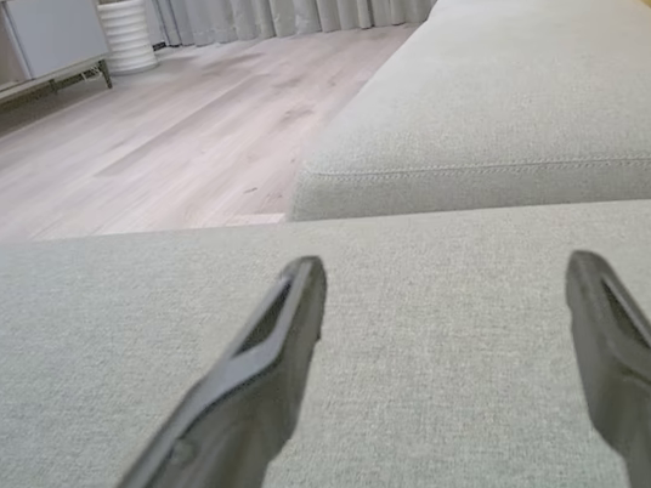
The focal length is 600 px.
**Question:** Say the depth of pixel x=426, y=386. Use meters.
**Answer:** It's roughly 0.262 meters from the lens.

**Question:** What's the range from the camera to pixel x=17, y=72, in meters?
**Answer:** Somewhere near 2.674 meters.

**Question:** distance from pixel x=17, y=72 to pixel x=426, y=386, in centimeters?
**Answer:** ~283.9 centimeters

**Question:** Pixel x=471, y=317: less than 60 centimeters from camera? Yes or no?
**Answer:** Yes.

